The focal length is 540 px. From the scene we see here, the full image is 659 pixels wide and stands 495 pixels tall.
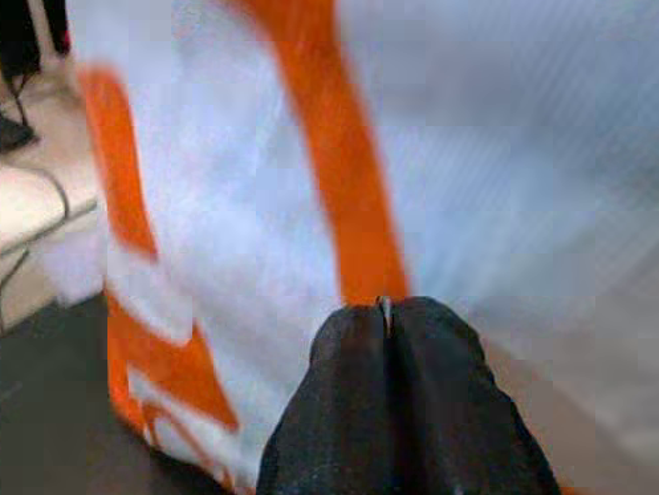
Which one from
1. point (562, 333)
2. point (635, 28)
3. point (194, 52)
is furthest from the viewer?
point (194, 52)

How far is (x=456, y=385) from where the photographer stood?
72 mm

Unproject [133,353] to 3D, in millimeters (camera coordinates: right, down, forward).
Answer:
(-81, 44, 220)

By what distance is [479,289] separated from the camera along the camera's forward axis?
94 mm

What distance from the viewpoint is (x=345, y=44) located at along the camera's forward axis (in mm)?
92

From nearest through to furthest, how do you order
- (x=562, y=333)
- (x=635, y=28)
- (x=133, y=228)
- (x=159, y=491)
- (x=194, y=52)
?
1. (x=635, y=28)
2. (x=562, y=333)
3. (x=194, y=52)
4. (x=133, y=228)
5. (x=159, y=491)

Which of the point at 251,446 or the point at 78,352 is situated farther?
the point at 78,352

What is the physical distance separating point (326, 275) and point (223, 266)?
0.034 m

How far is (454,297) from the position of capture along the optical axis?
0.099 metres

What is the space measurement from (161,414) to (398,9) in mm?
198

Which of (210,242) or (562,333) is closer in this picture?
(562,333)

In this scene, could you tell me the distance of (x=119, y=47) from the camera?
0.141m

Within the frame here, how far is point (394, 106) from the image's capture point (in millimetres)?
90

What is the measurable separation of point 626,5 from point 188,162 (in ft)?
0.330

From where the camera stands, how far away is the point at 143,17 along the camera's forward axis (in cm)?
12.9

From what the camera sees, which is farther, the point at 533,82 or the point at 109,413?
the point at 109,413

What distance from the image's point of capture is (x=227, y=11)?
11.1cm

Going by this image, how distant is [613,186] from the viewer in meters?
0.072

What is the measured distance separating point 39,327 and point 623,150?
0.331 meters

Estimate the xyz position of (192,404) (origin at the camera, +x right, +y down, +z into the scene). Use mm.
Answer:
(-50, 58, 196)

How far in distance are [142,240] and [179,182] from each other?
0.035m

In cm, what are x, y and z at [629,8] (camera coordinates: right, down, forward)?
(3.4, -2.7, 6.1)

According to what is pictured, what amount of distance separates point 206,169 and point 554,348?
0.087 meters
